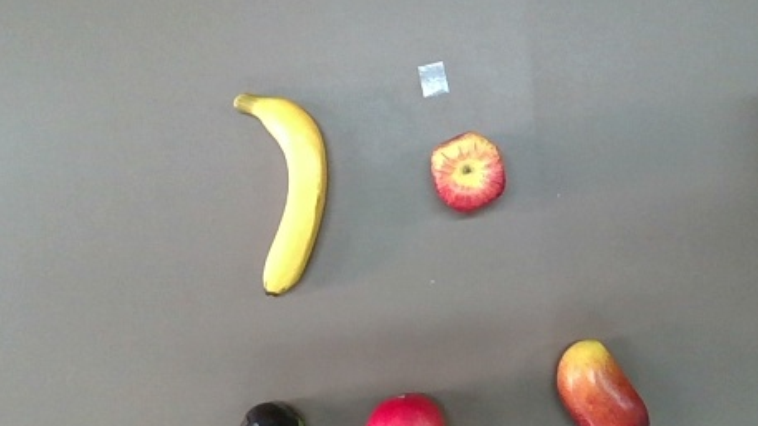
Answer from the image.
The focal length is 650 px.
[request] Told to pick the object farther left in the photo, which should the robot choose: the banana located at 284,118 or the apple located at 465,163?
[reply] the banana
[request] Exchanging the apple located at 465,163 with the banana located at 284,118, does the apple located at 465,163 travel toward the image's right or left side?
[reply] left
